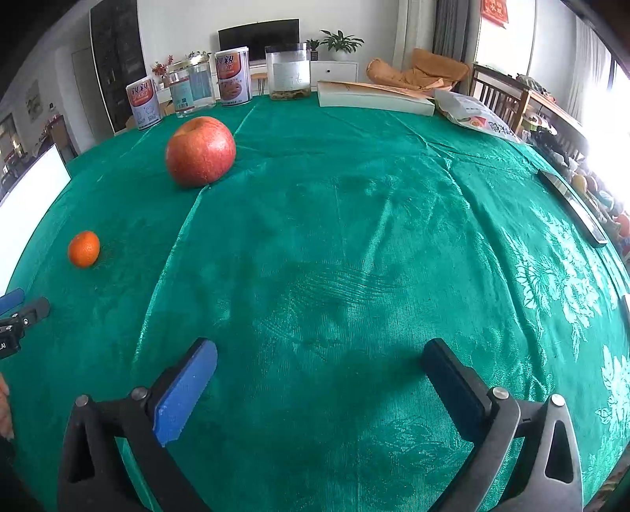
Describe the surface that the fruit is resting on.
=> It is a table covered with a shiny, creased green cloth with a leafy pattern.
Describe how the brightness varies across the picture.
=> The right edge is very bright and washed out by daylight, while the rest is more evenly lit.
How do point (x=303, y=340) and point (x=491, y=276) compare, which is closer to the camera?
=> Point (x=303, y=340)
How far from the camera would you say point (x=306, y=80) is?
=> About 347 millimetres
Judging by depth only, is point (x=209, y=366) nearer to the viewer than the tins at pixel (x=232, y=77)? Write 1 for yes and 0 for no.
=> 1
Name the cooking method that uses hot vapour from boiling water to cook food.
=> Steaming
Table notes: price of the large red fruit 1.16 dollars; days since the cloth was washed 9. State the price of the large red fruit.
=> 1.16 dollars
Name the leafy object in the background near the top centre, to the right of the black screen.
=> A potted plant
